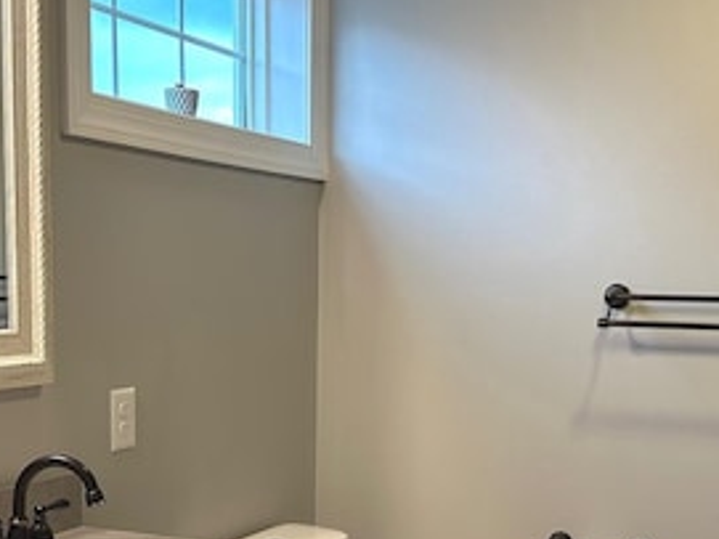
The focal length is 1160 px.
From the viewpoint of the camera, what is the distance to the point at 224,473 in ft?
8.55

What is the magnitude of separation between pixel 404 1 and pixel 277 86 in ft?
1.23

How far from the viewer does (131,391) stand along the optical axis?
7.54 ft

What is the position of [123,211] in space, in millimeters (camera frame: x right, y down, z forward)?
(-456, -109, 2285)

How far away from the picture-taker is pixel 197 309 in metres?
2.51

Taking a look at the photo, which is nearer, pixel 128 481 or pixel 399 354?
pixel 128 481

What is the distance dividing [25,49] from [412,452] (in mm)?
1410

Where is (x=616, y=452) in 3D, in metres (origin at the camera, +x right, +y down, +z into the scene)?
(0.61, 0.43, 2.70)

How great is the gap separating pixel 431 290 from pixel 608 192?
19.5 inches

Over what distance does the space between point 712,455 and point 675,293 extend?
380mm

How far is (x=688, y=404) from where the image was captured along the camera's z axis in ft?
8.64

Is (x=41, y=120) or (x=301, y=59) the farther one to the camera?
(x=301, y=59)

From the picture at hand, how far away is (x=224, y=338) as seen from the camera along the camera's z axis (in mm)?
2609

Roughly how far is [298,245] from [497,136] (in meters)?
0.55

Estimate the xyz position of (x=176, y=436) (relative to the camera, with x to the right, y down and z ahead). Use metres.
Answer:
(-0.39, 0.35, 2.44)

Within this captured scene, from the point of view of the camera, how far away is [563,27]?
2.77 meters

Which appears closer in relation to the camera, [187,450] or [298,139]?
[187,450]

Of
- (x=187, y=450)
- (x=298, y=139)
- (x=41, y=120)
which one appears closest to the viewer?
(x=41, y=120)

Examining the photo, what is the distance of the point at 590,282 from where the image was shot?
2733mm

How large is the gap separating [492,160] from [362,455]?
817mm

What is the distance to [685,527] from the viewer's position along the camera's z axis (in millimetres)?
2637

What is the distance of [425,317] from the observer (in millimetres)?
2907

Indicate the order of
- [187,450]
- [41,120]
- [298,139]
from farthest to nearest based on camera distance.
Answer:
[298,139], [187,450], [41,120]
